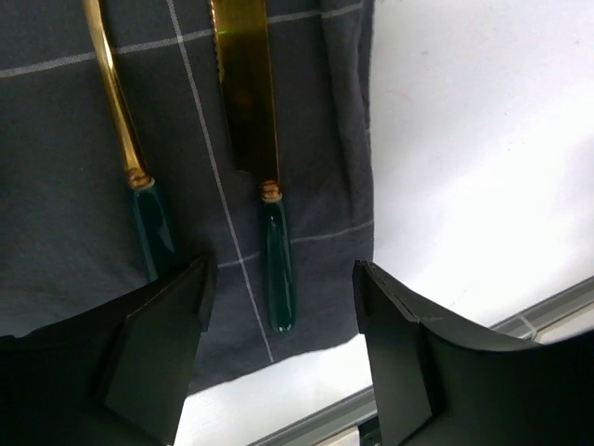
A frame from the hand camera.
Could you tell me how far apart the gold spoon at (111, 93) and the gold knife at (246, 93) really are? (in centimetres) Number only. 3.8
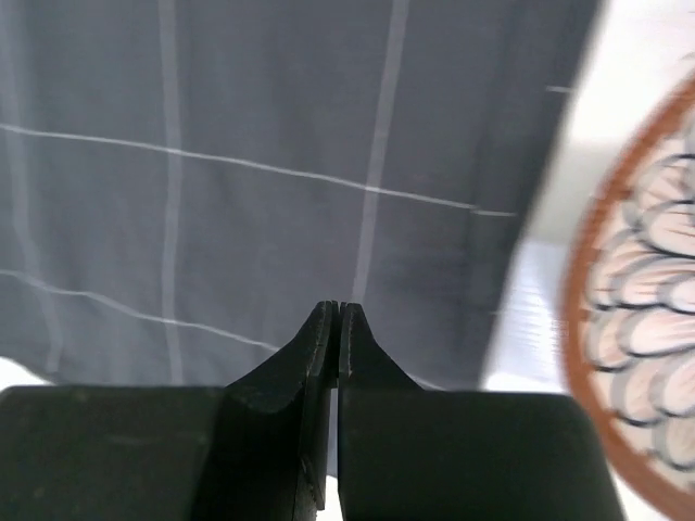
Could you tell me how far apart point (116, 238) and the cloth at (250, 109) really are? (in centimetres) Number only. 10.6
